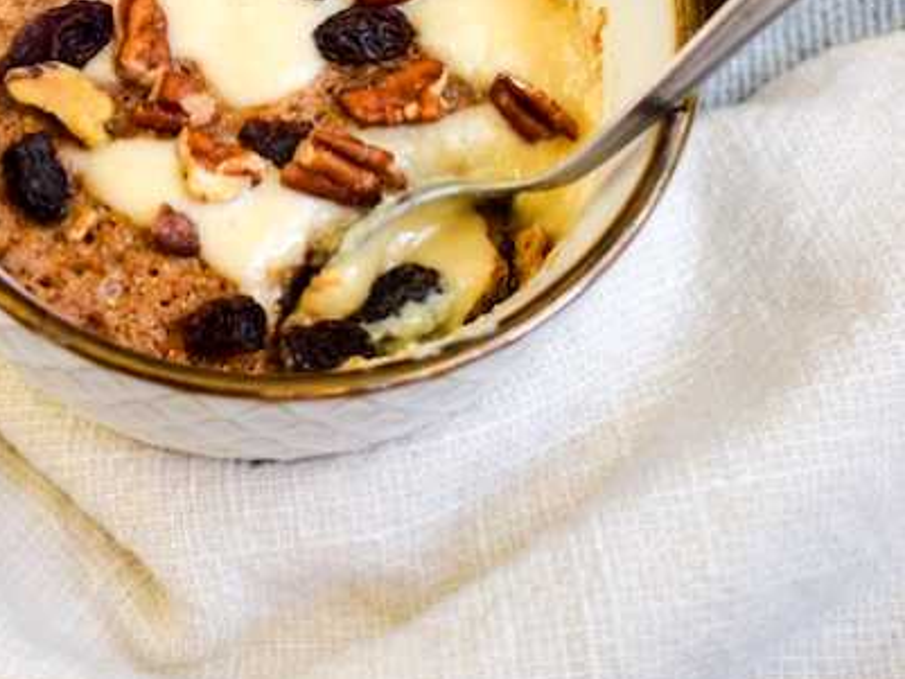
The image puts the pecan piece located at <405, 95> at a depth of 44 cm.
